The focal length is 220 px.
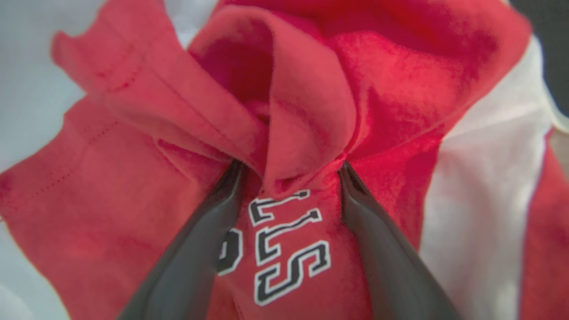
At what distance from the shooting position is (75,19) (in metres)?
0.136
